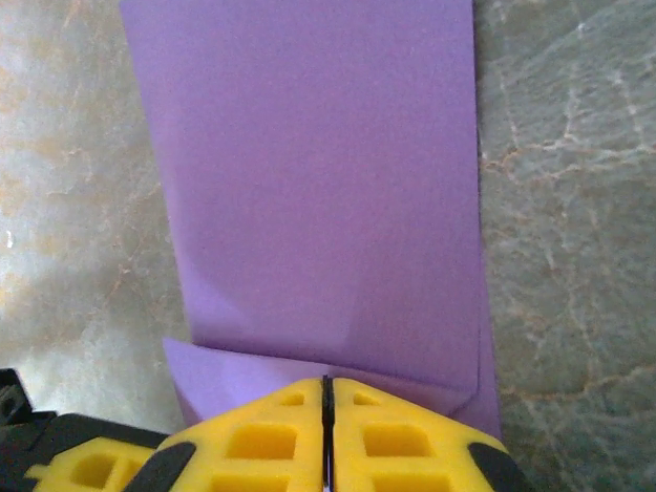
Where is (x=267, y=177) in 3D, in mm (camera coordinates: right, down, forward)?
(-17, -19, 113)

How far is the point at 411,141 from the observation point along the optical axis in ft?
0.271

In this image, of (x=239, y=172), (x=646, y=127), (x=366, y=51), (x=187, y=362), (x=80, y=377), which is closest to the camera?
(x=646, y=127)

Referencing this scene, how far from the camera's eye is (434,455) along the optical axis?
0.063 metres

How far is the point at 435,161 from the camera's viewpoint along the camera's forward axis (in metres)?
0.080

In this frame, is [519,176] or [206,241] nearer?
[519,176]

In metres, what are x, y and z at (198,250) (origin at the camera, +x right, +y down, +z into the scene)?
(-0.044, 0.001, 0.140)

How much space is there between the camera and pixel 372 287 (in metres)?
0.091

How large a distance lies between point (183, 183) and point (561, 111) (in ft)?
0.392

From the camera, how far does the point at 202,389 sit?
14.7 centimetres

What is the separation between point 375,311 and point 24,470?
10.4cm

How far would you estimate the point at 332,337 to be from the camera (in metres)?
0.100

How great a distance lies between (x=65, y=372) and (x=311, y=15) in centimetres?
28.3

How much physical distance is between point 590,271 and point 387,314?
0.129ft

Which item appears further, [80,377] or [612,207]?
[80,377]

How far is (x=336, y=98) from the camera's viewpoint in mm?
95

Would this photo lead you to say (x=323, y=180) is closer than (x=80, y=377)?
Yes

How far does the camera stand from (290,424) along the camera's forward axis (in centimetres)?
7.1

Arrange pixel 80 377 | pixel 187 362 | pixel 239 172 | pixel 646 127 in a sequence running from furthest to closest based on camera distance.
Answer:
pixel 80 377 → pixel 187 362 → pixel 239 172 → pixel 646 127

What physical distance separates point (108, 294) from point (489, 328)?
19.8 centimetres

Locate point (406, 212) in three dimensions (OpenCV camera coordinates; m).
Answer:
(0.016, -0.007, 0.084)

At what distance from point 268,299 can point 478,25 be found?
0.271 ft

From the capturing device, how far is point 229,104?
0.123 metres
